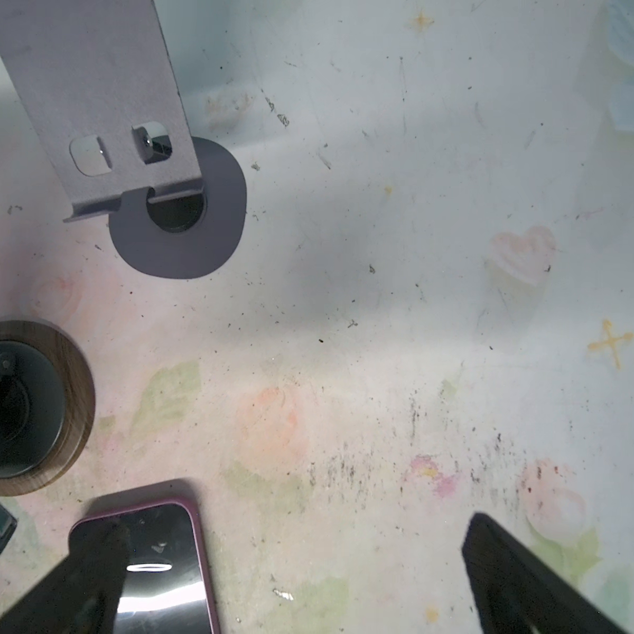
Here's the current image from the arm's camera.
With respect to the fingers, the purple-edged phone is located on the left.
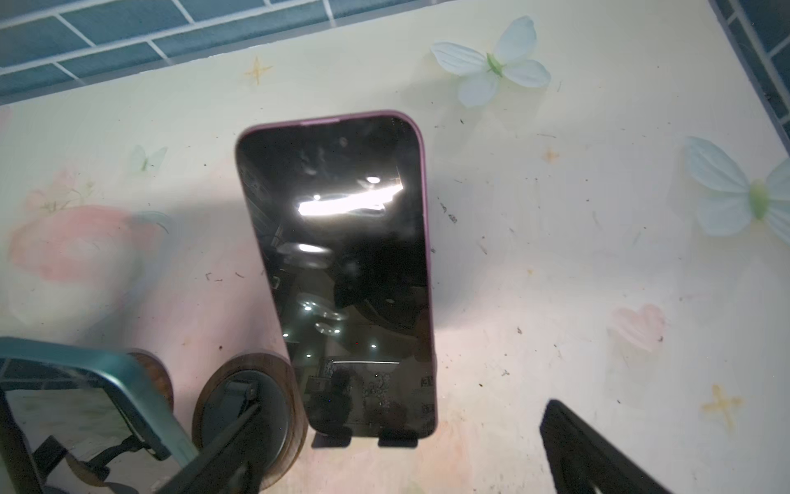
With respect to the fingers, the phone at column 333, row 175 is located on the left.
